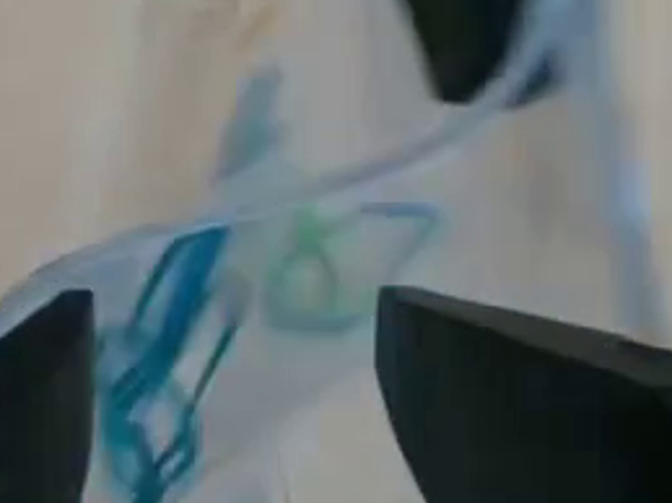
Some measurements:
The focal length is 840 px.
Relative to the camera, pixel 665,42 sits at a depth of 38 cm.
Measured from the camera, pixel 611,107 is 37 cm away.
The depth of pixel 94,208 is 30 cm.
